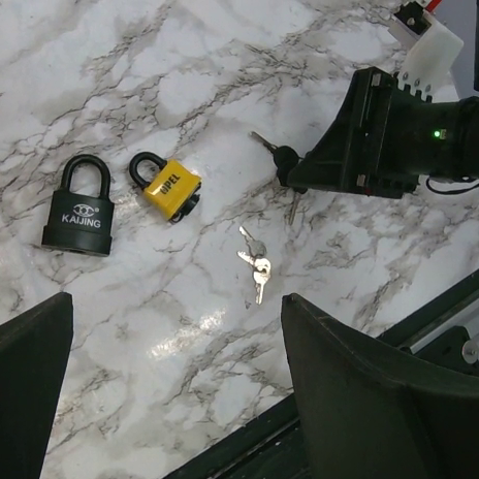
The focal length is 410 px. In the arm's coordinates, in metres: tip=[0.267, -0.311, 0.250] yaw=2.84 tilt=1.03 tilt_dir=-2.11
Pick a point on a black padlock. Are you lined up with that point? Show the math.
Black padlock: at (78, 227)
Where the gripper would land if lowered vertically: (94, 300)
Error right in the image ≈ -0.018 m
Error up in the image ≈ 0.061 m
Image right, in the arm's axes = (cos(yaw), sin(yaw)) = (cos(2.84), sin(2.84)) = (-0.955, 0.297)
Image up, in the arm's axes = (-sin(yaw), cos(yaw)) = (-0.297, -0.955)
Move = error right · image right + error up · image up = -0.018 · (-0.955, 0.297) + 0.061 · (-0.297, -0.955) = (-0.001, -0.064) m
Goal = tip + move = (0.267, -0.311) + (-0.001, -0.064) = (0.266, -0.375) m
Length of the move = √((-0.001)² + (-0.064)²) = 0.064 m
Lined up (within 0.02 m)? 0.064 ≥ 0.02, so no
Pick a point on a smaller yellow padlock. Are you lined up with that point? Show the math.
Smaller yellow padlock: at (174, 186)
Where the gripper would land if lowered vertically: (94, 300)
Error right in the image ≈ 0.065 m
Error up in the image ≈ 0.104 m
Image right, in the arm's axes = (cos(yaw), sin(yaw)) = (cos(2.84), sin(2.84)) = (-0.955, 0.297)
Image up, in the arm's axes = (-sin(yaw), cos(yaw)) = (-0.297, -0.955)
Move = error right · image right + error up · image up = 0.065 · (-0.955, 0.297) + 0.104 · (-0.297, -0.955) = (-0.093, -0.080) m
Goal = tip + move = (0.267, -0.311) + (-0.093, -0.080) = (0.174, -0.391) m
Length of the move = √((-0.093)² + (-0.080)²) = 0.123 m
Lined up (within 0.02 m)? 0.123 ≥ 0.02, so no
